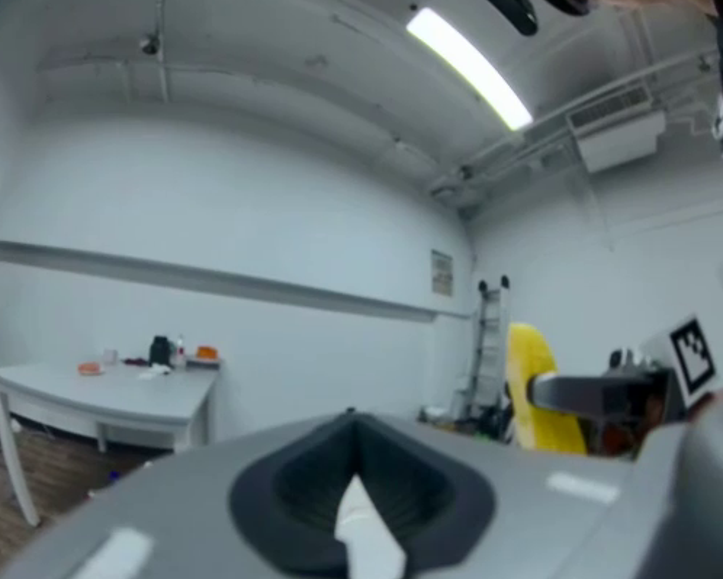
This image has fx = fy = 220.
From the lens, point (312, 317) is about 1.83 metres away.
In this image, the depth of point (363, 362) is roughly 2.01 metres.
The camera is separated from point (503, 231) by 2.66 metres.
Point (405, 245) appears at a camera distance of 2.38 metres.
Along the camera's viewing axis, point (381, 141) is 2.09 metres out.
